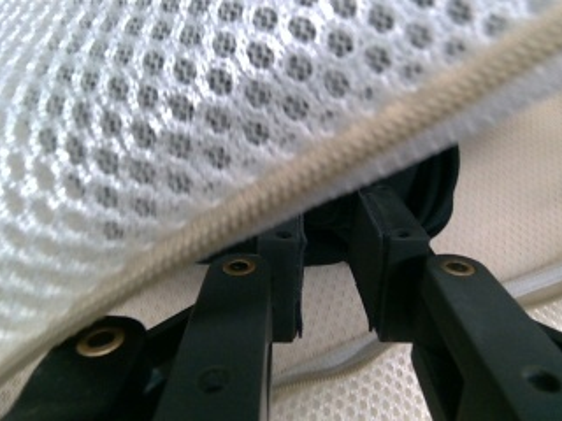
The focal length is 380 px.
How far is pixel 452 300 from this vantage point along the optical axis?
6.0 cm

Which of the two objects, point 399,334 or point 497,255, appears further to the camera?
point 497,255

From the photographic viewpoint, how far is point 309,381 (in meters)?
0.124

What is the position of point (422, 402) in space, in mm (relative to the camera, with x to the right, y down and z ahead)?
(47, 64, 124)

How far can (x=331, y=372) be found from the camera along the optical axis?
0.126m

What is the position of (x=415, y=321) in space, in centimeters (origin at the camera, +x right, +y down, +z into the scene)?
(2.7, 2.3, 7.6)

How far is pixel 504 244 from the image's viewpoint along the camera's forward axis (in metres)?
0.160

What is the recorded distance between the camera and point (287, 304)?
82 millimetres

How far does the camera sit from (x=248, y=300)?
0.064 metres

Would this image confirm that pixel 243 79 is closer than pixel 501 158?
Yes

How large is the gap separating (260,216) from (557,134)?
20.8 centimetres

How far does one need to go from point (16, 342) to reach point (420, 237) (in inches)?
2.84

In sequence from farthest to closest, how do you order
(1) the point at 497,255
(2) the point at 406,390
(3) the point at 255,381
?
(1) the point at 497,255 → (2) the point at 406,390 → (3) the point at 255,381

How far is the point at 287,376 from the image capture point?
0.126 meters

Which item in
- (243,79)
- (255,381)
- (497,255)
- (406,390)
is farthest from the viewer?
(497,255)

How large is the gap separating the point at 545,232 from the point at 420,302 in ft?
0.437

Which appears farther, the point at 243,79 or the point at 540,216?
the point at 540,216

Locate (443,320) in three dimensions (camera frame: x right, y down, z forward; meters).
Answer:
(0.026, 0.018, 0.060)

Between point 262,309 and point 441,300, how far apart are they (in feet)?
0.097

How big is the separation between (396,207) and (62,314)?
67mm

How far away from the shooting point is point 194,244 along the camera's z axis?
7.0cm

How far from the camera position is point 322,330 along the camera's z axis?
0.135 meters

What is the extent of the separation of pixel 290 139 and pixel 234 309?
0.030 meters
